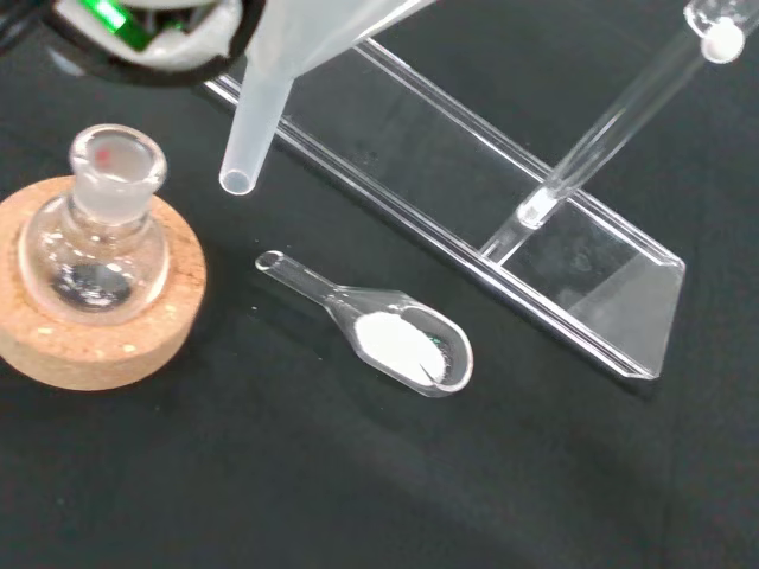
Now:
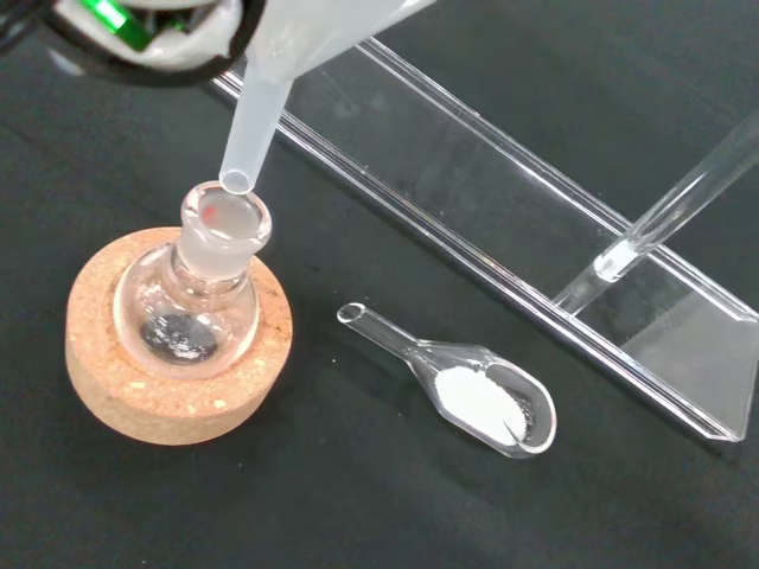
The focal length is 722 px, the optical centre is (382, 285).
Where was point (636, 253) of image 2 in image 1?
[556, 198]
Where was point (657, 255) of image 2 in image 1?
[582, 203]
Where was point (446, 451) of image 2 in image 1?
[365, 392]
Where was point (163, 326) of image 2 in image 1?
[68, 273]
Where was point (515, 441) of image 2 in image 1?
[431, 382]
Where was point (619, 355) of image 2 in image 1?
[540, 299]
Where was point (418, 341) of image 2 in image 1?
[335, 287]
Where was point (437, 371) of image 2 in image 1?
[356, 316]
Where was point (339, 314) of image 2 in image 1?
[258, 262]
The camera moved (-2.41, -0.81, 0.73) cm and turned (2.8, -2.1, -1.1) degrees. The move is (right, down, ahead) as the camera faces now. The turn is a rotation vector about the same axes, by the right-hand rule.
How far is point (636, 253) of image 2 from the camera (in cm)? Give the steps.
In image 1: (556, 198)
Lens distortion: small
Corrected for the turn = (556, 198) rotated by (-2.8, 2.1, 1.1) degrees = (585, 237)
Shift in x = 585 - 636 = -51 px
Pixels from centre = 585 - 382 = 203 px
Depth = (focal length * move right - pixels from centre * move ahead) / shift = (722 * (-2.41) - 203 * 0.73) / (-51) = (-1740.02 - 148.19) / (-51) = -1888.21 / (-51) = 37.0 cm
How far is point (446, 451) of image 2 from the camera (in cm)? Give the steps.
In image 1: (365, 392)
Lens distortion: small
Corrected for the turn = (365, 392) rotated by (-2.8, 2.1, 1.1) degrees = (389, 428)
Shift in x = 389 - 446 = -57 px
Pixels from centre = 389 - 382 = 7 px
Depth = (focal length * move right - pixels from centre * move ahead) / shift = (722 * (-2.41) - 7 * 0.73) / (-57) = (-1740.02 - 5.11) / (-57) = -1745.13 / (-57) = 30.6 cm
